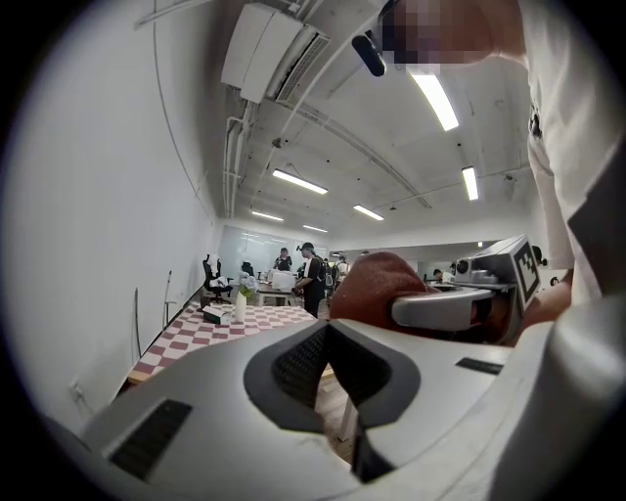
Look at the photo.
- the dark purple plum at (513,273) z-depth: Can't see any dark purple plum
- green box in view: No
- distance camera to the small box at (215,315): 67.4 centimetres
